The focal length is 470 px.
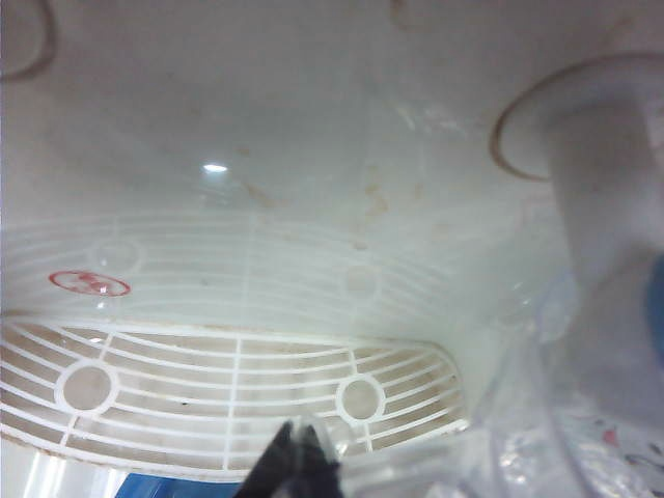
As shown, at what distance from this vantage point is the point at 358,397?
0.231 meters

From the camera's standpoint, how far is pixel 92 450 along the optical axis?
0.648ft

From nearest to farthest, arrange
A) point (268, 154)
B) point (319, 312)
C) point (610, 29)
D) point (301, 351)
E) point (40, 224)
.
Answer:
point (610, 29) → point (268, 154) → point (40, 224) → point (319, 312) → point (301, 351)

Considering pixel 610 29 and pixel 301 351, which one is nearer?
pixel 610 29

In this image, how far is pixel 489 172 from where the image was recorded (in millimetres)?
98

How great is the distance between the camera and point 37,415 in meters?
0.197

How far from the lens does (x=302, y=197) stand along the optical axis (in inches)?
4.33

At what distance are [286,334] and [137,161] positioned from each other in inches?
5.82

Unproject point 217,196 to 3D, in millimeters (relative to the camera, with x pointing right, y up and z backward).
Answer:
(-29, 13, -111)

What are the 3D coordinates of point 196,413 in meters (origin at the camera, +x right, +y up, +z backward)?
(-0.065, -0.073, -0.213)

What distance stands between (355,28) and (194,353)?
187 mm

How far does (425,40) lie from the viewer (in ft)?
0.224

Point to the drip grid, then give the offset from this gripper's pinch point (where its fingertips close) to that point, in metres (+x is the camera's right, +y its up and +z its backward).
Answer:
(239, 379), offset (-0.038, -0.023, -0.127)

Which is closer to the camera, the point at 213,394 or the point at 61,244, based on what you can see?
the point at 61,244

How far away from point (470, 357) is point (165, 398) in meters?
0.144

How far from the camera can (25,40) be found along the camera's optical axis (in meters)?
0.070

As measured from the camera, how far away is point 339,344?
0.237m

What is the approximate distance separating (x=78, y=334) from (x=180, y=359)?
45 mm
